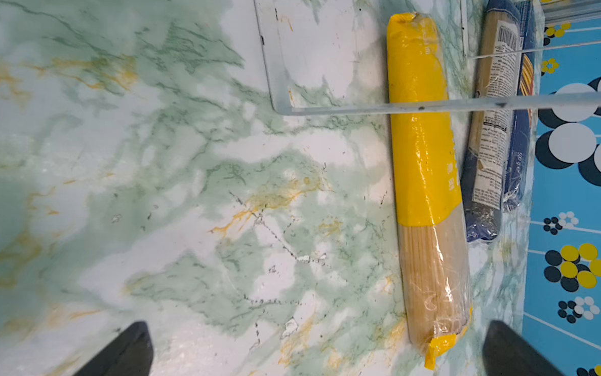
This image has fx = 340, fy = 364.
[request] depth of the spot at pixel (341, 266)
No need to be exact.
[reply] The z-distance from the camera to the spot at pixel (341, 266) is 23 centimetres.
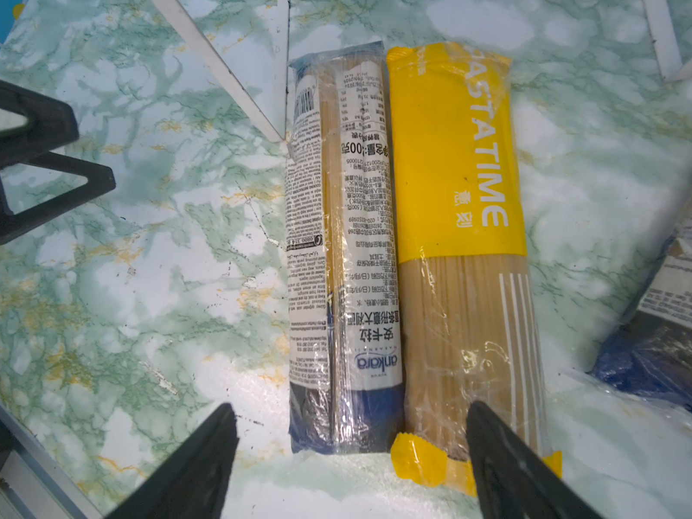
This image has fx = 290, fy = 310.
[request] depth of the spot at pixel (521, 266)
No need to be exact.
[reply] The z-distance from the camera to the spot at pixel (521, 266) is 17 centimetres.
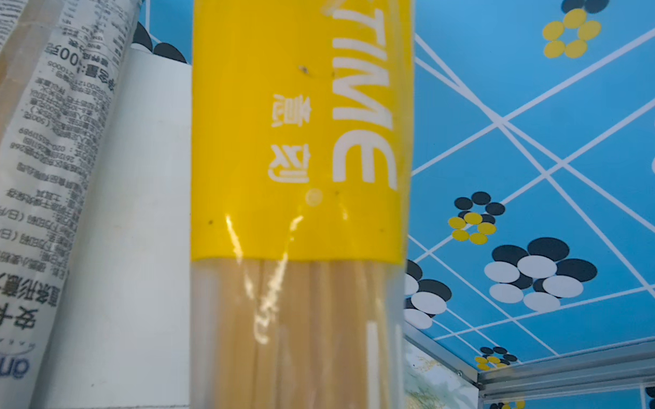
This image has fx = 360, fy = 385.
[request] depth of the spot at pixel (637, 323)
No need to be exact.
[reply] The z-distance from the camera to the spot at pixel (637, 323) is 50 centimetres.
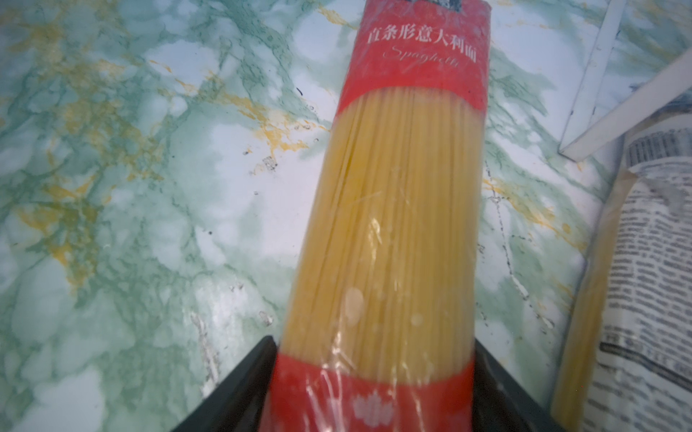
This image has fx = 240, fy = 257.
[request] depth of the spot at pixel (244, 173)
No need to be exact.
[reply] The z-distance from the camera to the spot at pixel (244, 173) is 13 centimetres.
